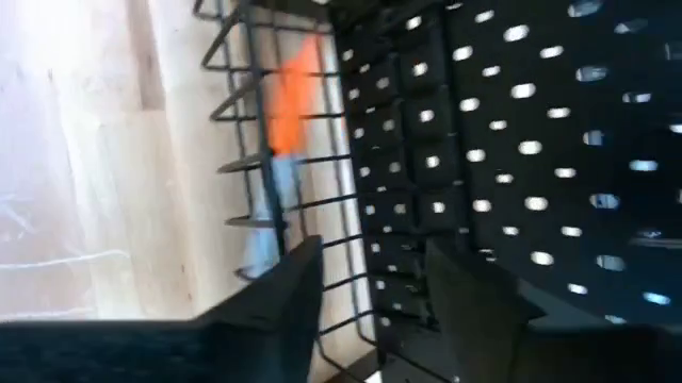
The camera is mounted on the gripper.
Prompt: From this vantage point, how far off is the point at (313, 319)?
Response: 3.5 in

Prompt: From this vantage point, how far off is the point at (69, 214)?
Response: 5.8 in

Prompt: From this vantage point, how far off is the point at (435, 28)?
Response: 6.9 in

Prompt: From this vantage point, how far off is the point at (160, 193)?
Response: 6.8 in

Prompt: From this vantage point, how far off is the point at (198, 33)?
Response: 7.5 in

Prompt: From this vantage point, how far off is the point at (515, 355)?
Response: 2.4 in

